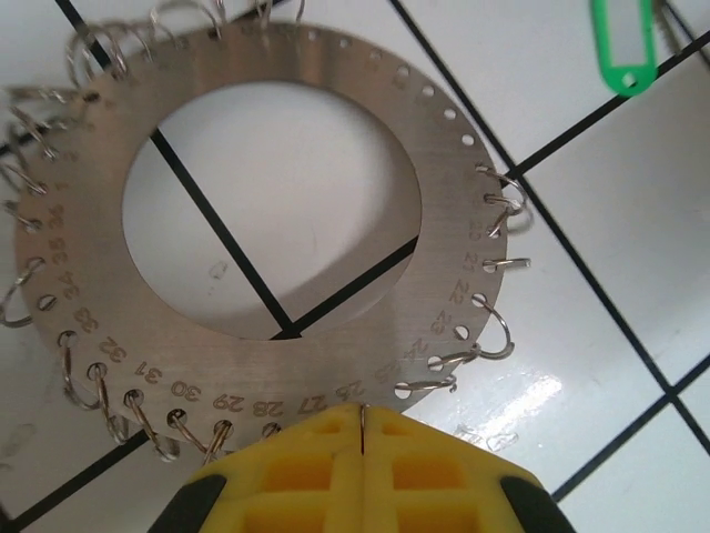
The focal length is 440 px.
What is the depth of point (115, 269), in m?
0.136
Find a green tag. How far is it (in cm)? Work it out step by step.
Position in the image: (622, 21)
Endpoints: (597, 49), (653, 46)
Size in pixels = √((653 - 597)² + (49 - 46)²) = 56 px
Real size ≈ 2.3 cm
Distance = focal length × real size / size in pixels = 440 × 2.3 / 56 = 18.1 cm
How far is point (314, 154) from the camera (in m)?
0.152
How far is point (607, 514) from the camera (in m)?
0.152
